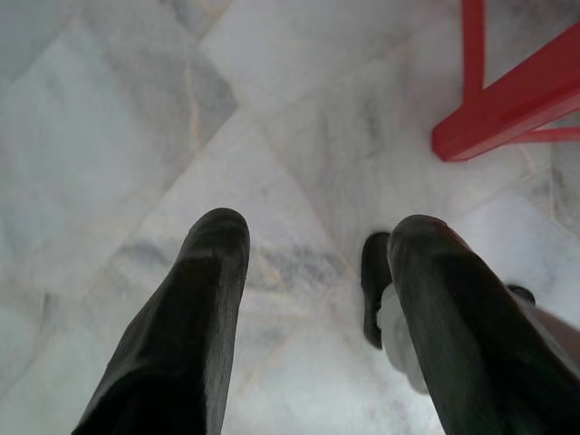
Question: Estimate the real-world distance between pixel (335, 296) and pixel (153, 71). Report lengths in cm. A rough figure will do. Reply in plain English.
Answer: Estimated: 51 cm.

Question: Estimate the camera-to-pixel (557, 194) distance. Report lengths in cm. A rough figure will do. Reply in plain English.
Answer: Depth: 63 cm.

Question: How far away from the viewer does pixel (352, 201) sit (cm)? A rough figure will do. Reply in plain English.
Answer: It's about 64 cm away.

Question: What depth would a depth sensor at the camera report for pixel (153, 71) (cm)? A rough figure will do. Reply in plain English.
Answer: Around 65 cm.

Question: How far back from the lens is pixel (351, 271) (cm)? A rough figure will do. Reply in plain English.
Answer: Approximately 64 cm.

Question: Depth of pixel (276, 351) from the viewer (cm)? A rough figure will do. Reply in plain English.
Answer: It's roughly 64 cm from the lens.

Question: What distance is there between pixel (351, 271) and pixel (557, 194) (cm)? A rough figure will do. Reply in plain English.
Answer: approx 38 cm

